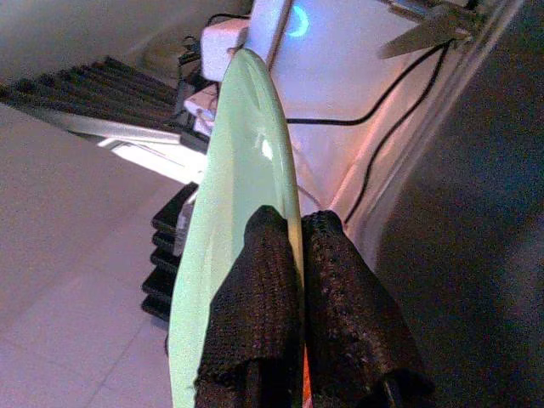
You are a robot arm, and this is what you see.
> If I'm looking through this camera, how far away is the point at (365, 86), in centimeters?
The point at (365, 86) sits about 44.3 centimeters away.
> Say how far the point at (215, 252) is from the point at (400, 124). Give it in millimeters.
334 millimeters or so.
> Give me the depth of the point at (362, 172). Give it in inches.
19.8 inches or so.
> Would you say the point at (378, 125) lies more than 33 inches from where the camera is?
No
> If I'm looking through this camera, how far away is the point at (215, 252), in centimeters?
About 21.1 centimeters from the camera.
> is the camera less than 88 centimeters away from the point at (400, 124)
Yes
